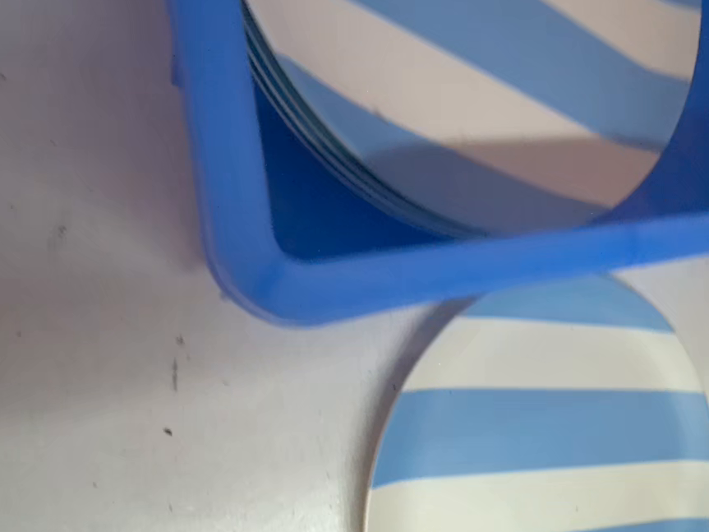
[request] From where this photo was taken, how far away is point (575,4)? Tell me briefly.
[reply] About 0.209 m.
[request] Depth reading at point (214,525)? Tell me briefly.
[reply] 0.195 m, roughly.
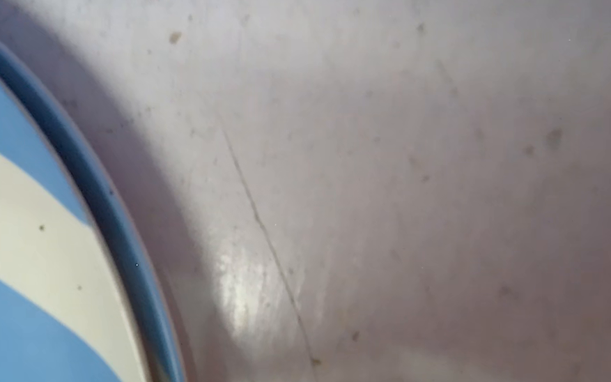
[request] From where this photo was taken, how far away is point (545,153)? Tell me briefly.
[reply] About 0.080 m.
[request] Depth reading at point (565,79)? Tell me briefly.
[reply] 0.078 m, roughly.
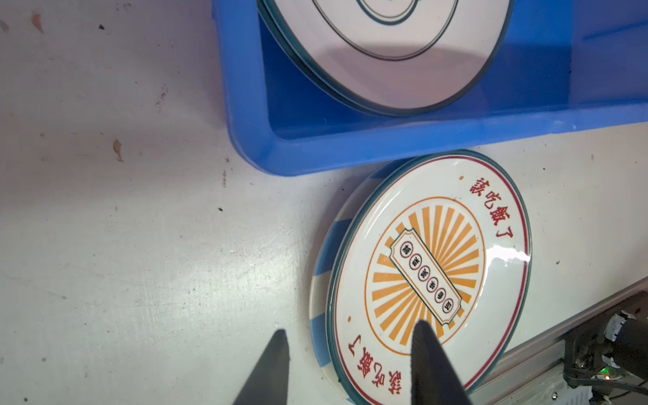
[request] From where this photo was taken, how far away is point (69,100)? Tell me briefly.
[reply] About 0.150 m.
[request] Depth reading at point (420,275)? Tell me briefly.
[reply] 0.242 m, roughly.
